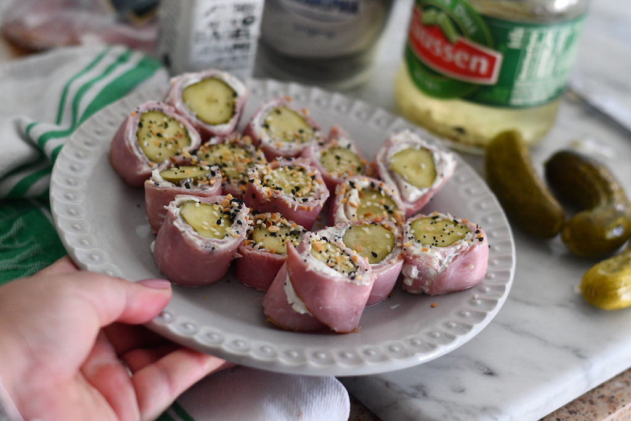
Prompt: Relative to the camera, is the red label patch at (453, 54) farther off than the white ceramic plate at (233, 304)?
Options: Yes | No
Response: Yes

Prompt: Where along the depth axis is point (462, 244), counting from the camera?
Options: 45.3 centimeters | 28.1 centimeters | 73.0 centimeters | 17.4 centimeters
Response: 45.3 centimeters

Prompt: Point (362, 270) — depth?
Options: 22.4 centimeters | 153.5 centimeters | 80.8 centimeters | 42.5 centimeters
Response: 42.5 centimeters

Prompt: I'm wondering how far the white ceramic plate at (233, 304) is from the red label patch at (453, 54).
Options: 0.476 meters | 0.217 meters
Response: 0.217 meters

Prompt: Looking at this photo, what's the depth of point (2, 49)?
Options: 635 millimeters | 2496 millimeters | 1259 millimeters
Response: 635 millimeters

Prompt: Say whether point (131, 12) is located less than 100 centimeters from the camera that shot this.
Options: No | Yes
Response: Yes

